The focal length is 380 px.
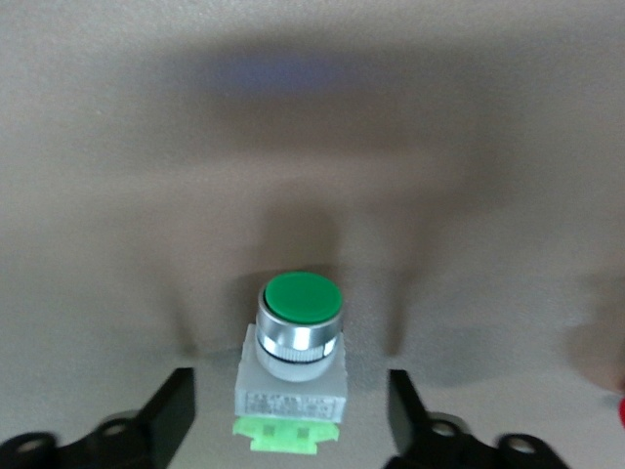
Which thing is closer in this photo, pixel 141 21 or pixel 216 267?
pixel 141 21

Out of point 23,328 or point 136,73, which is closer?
point 136,73

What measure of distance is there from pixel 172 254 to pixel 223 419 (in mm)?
91

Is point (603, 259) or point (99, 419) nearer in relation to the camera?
point (603, 259)

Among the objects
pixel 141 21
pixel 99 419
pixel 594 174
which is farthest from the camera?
pixel 99 419

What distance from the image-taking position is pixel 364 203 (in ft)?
0.395

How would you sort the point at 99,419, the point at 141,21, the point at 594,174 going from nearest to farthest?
the point at 141,21
the point at 594,174
the point at 99,419

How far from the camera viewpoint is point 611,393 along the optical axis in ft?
0.551

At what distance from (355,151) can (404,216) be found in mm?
27

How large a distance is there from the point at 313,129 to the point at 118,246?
3.03 inches

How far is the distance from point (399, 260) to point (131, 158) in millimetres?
92

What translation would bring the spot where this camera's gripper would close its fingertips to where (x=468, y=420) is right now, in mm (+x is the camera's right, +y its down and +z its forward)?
(82, 23, 13)

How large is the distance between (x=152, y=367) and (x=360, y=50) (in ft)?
0.469

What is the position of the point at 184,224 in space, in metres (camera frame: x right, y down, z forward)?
(-0.043, -0.005, 0.123)

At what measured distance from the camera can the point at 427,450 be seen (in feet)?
0.322

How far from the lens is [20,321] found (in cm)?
14.4

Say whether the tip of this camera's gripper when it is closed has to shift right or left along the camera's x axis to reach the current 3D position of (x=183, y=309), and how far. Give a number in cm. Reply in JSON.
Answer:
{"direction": "left", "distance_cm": 3.9}

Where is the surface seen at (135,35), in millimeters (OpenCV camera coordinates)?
(-46, -52, 96)

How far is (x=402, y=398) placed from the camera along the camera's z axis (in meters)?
0.128

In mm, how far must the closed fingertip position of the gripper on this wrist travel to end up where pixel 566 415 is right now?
130

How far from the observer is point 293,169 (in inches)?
4.51

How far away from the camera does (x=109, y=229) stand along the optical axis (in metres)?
0.124

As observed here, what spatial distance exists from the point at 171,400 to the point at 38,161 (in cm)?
8.7

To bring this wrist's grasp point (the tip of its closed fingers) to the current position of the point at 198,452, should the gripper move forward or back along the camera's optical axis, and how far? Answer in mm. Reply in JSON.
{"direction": "forward", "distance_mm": 24}

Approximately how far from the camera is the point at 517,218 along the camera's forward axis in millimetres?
123

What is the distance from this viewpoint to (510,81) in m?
0.102

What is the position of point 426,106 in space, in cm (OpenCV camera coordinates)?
(3.1, -3.7, 10.5)
